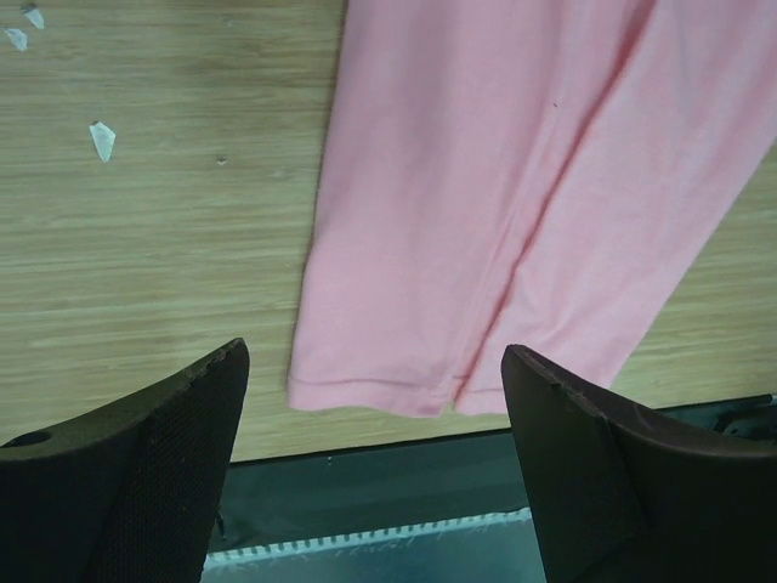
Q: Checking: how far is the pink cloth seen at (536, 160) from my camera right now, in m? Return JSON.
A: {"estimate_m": 0.233}
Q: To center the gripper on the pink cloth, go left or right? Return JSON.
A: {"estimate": "right"}
